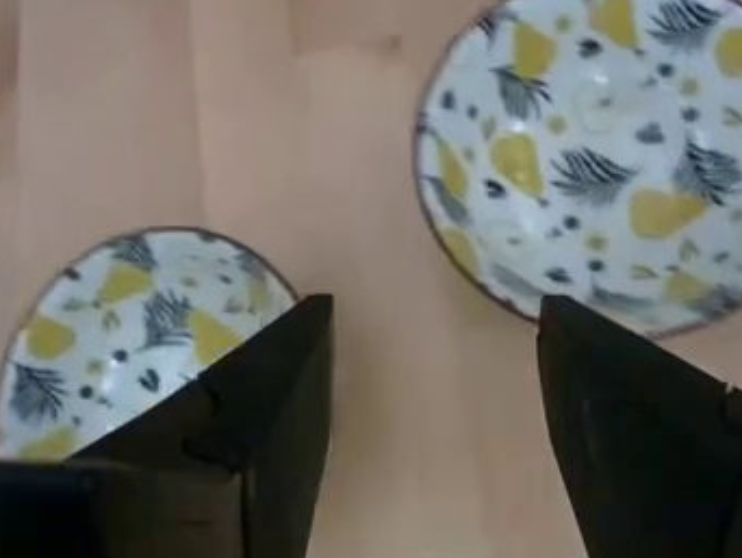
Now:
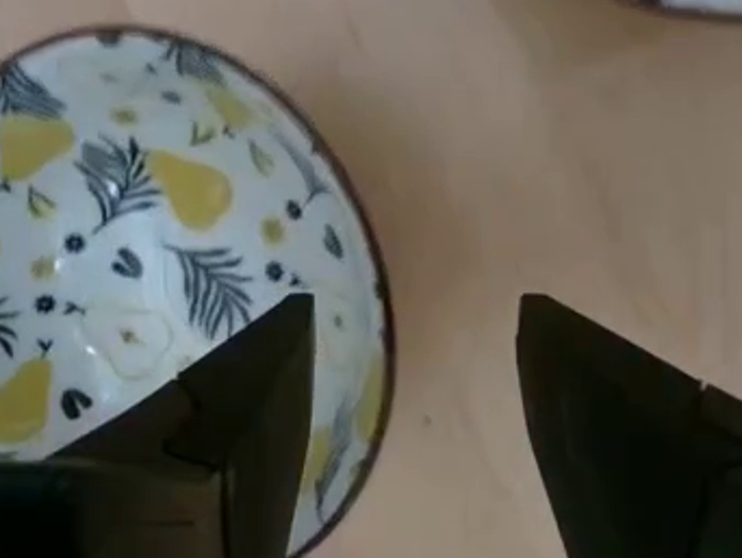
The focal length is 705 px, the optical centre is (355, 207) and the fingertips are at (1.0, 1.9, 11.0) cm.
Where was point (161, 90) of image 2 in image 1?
[221, 273]
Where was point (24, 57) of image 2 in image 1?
[150, 233]
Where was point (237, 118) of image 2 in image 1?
[261, 303]
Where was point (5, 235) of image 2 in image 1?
[81, 336]
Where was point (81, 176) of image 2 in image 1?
[144, 312]
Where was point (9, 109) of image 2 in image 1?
[126, 259]
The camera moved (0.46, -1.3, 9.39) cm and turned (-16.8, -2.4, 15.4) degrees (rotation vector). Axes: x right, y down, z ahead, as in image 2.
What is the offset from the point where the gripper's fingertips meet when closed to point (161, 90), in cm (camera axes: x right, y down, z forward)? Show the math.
Same point in image 1: (221, 273)
Lens distortion: small
Without the rotation = (221, 273) rotated by (16.8, 2.4, -15.4) degrees = (245, 97)
Parallax in x = 245 - 161 = 84 px
Pixels from centre = 245 - 355 = -110 px
Depth = (focal length * move right - pixels from centre * move ahead) / parallax = (705 * 0.46 - (-110) * 9.39) / 84 = (324.3 - (-1032.9)) / 84 = 1357.2 / 84 = 16.2 cm
Right of the camera = (x - centre x) * depth / focal length = (161 - 355) * 16.2 / 705 = -4.5 cm
Down from the camera = (y - centre y) * depth / focal length = (90 - 207) * 16.2 / 705 = -2.7 cm
Offset = (right, down, depth) - fingertips = (-4.5, -2.7, 16.2) - (1.0, 1.9, 11.0) = (-5.5, -4.6, 5.2) cm
Between the fingers? no
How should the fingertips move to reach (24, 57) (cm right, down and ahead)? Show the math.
Same point in image 1: (150, 233)
Lens distortion: small
Without the rotation = (150, 233) rotated by (16.8, 2.4, -15.4) degrees = (164, 77)
Parallax in x = 164 - 24 = 140 px
Pixels from centre = 164 - 355 = -191 px
Depth = (focal length * move right - pixels from centre * move ahead) / parallax = (705 * 0.46 - (-191) * 9.39) / 140 = (324.3 - (-1793.49)) / 140 = 2117.79 / 140 = 15.1 cm
Right of the camera = (x - centre x) * depth / focal length = (24 - 355) * 15.1 / 705 = -7.1 cm
Down from the camera = (y - centre y) * depth / focal length = (57 - 207) * 15.1 / 705 = -3.2 cm
Offset = (right, down, depth) - fingertips = (-7.1, -3.2, 15.1) - (1.0, 1.9, 11.0) = (-8.1, -5.1, 4.1) cm
Between the fingers? no
